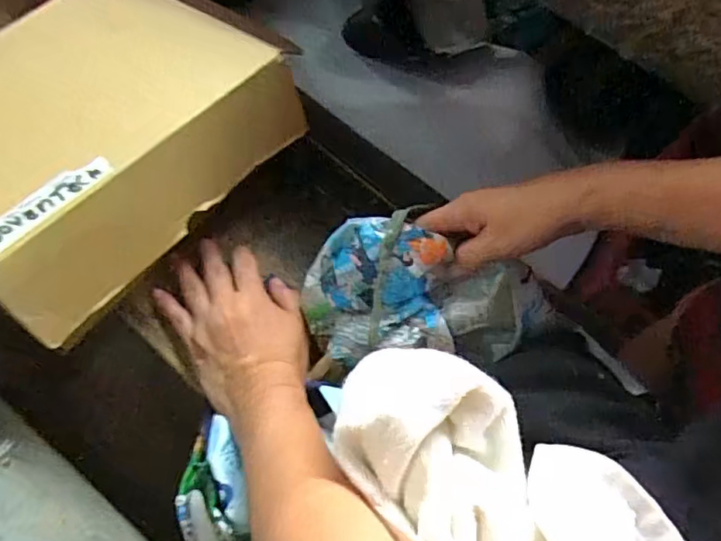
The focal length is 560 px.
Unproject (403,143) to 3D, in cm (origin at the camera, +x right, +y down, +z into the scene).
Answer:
(8.2, -24.0, 106.9)

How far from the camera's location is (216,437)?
0.411m

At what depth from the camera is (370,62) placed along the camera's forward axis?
3.495 ft

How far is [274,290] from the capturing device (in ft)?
1.518

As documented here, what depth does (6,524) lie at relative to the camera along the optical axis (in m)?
0.270

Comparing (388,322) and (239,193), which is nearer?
(388,322)

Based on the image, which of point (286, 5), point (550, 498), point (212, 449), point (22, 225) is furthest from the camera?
point (286, 5)

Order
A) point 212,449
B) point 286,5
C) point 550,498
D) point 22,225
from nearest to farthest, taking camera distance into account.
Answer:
1. point 550,498
2. point 22,225
3. point 212,449
4. point 286,5

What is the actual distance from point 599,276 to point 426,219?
0.474 meters

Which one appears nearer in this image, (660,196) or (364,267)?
(660,196)

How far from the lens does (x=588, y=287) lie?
80.1 centimetres

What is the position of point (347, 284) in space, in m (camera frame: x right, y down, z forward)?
(-0.009, 0.010, 0.417)

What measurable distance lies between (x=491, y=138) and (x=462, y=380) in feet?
2.824

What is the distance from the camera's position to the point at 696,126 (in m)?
0.408

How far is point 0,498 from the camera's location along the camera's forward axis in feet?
0.961

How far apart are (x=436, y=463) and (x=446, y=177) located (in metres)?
0.894

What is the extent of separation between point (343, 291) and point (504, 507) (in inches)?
7.49

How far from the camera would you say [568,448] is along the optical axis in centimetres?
29.7

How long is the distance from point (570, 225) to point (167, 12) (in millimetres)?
364

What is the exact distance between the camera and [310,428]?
376 millimetres

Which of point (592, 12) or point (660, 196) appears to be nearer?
point (660, 196)

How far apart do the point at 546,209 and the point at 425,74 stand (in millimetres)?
750

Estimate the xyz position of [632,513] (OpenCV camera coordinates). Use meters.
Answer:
(0.138, 0.124, 0.287)
